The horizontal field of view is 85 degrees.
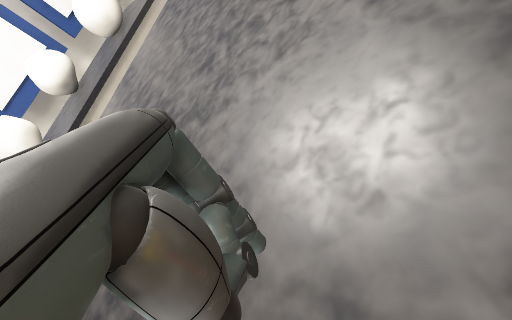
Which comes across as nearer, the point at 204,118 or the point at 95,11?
the point at 204,118

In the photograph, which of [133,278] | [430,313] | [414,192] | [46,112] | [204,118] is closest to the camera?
[133,278]

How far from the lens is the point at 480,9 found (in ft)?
0.957

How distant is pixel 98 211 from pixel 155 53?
103.6 centimetres

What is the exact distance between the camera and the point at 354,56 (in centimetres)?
37.5

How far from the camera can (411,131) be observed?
0.917 ft

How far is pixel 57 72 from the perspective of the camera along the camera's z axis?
192.2 cm

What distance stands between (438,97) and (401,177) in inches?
3.57

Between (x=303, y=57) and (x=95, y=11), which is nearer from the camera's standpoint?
(x=303, y=57)

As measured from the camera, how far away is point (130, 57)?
6.446 ft

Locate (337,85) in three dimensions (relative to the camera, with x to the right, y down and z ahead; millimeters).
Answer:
(108, -99, 370)

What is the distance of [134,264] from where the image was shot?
0.080 metres

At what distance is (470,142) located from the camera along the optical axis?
24.2 centimetres

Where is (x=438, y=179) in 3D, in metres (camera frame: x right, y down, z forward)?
(0.160, 0.017, 0.245)

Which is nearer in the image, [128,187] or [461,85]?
[128,187]

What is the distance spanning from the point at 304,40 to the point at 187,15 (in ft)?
2.114

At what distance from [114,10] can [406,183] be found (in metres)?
2.404

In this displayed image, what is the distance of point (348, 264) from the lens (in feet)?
0.853

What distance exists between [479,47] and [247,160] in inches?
11.57

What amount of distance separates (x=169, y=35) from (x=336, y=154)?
87.1cm

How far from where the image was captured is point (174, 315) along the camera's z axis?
0.296ft

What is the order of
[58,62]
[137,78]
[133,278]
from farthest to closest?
[58,62], [137,78], [133,278]

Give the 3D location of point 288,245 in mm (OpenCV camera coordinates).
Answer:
(36, 94, 309)
